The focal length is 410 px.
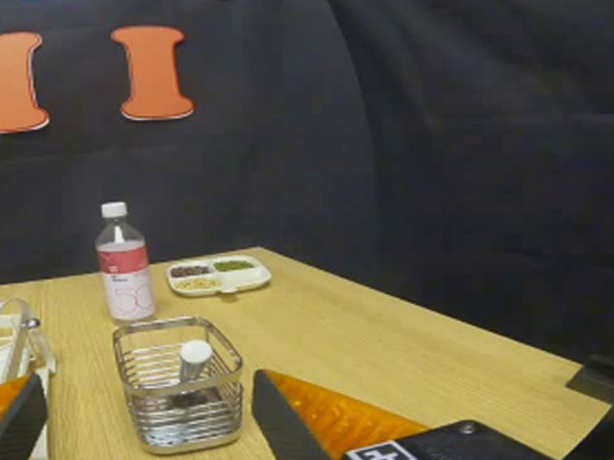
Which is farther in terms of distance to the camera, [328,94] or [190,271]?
[328,94]

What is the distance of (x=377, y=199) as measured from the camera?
1.064 m

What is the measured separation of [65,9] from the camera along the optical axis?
599mm

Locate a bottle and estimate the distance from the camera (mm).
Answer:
(124,264), 438 mm

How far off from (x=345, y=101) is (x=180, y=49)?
42.0 cm

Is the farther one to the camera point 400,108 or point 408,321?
point 400,108

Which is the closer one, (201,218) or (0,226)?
(0,226)

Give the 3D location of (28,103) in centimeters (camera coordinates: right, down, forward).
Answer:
(-48.6, -28.4, 59.2)

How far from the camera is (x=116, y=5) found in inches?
25.80

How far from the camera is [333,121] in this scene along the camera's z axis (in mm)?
960

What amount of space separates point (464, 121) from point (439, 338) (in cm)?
62.6

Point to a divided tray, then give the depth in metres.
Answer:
(219,275), 0.598 metres

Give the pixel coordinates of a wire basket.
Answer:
(180, 384)

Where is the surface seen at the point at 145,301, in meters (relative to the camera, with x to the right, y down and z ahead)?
(-0.191, 0.101, 0.458)

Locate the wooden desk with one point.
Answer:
(399, 361)

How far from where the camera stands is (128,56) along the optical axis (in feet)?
2.247

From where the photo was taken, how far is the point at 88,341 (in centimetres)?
39.0

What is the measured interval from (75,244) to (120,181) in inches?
6.53

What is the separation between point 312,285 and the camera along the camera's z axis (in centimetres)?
57.5

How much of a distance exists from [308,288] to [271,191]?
38.4 cm

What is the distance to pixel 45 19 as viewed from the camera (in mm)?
580
